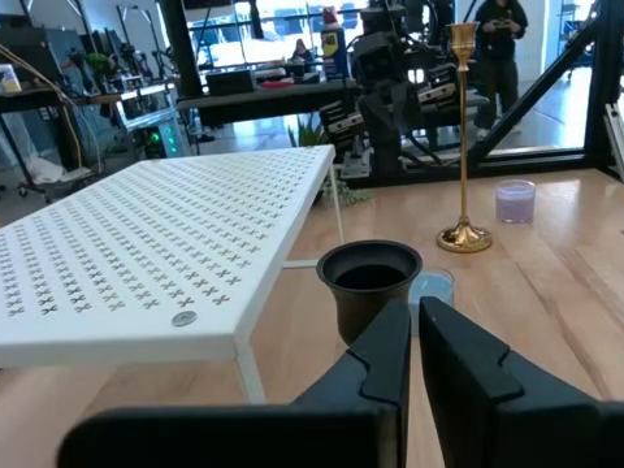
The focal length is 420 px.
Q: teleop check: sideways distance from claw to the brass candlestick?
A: Right: 4 inches
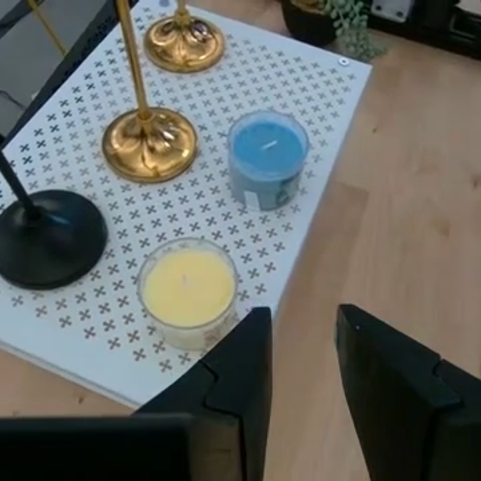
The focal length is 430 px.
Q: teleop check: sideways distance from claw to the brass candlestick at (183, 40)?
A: Left: 3 inches
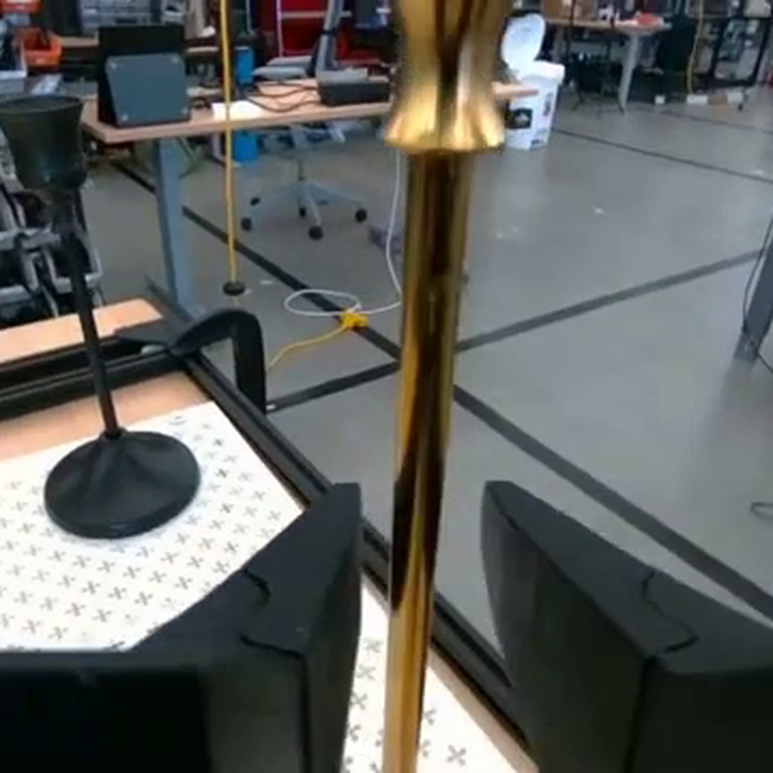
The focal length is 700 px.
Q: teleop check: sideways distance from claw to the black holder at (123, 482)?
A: Left: 4 inches
